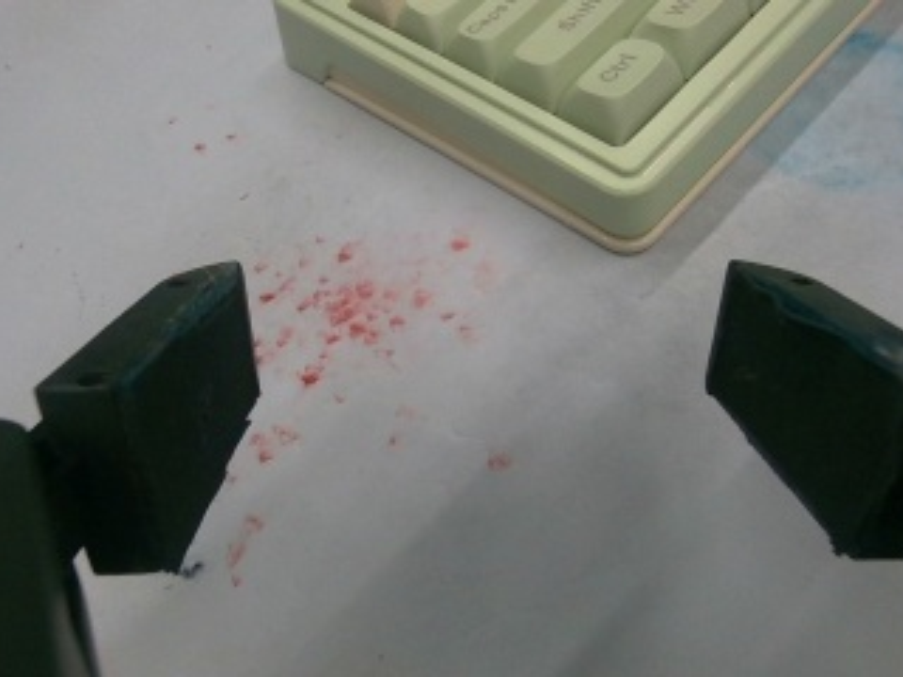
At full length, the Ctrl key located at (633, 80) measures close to 2.3 centimeters.
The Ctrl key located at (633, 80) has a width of 1.6 centimeters.
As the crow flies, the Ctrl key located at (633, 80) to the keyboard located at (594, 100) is 0.9 centimeters.
